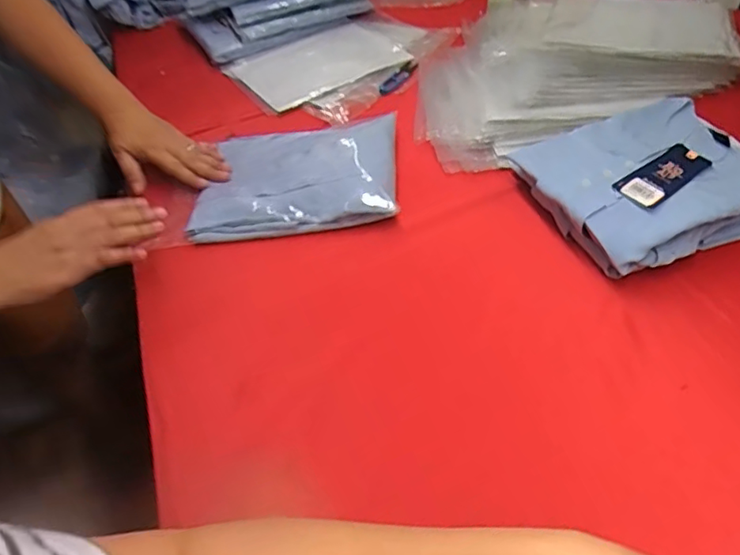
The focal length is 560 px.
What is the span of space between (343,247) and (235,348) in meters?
0.170

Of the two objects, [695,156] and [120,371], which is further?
[120,371]

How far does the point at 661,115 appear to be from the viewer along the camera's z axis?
2.270 ft

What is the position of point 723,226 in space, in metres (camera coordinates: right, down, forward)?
(0.378, -0.055, 0.574)

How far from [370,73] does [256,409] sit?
0.625m

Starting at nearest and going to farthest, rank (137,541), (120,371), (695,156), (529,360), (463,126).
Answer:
(137,541) → (529,360) → (695,156) → (463,126) → (120,371)

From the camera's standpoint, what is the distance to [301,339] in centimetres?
58.1

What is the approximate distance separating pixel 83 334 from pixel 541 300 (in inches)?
34.11

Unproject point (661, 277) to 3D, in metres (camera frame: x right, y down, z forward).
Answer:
(0.299, 0.000, 0.556)

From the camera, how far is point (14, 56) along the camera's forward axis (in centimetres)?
111.5

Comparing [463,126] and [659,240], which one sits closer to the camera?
[659,240]

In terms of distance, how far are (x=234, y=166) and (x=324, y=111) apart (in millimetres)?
167

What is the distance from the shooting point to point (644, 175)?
0.589 meters

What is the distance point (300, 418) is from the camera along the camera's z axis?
21.00 inches

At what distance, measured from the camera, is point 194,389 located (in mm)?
559

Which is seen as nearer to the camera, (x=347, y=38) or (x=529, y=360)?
(x=529, y=360)

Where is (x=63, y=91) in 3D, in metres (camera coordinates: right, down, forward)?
(-0.618, -0.378, 1.200)

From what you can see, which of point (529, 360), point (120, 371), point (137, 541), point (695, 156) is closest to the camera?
point (137, 541)

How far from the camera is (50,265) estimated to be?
0.585 metres

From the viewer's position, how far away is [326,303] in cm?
60.6

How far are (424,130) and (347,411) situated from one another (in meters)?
0.420

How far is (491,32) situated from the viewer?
855 mm

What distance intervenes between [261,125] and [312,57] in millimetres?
199
